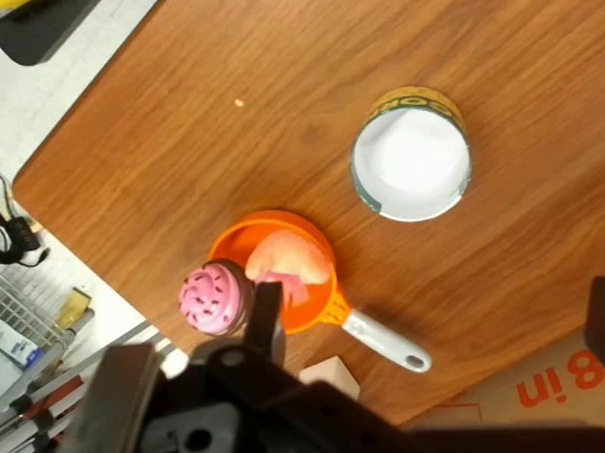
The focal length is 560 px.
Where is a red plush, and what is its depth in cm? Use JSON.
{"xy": [289, 255], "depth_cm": 34.7}
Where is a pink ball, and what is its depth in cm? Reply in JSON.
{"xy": [209, 299], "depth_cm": 33.9}
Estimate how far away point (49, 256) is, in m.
1.372
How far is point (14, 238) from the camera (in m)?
1.338
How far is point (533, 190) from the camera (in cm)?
34.8
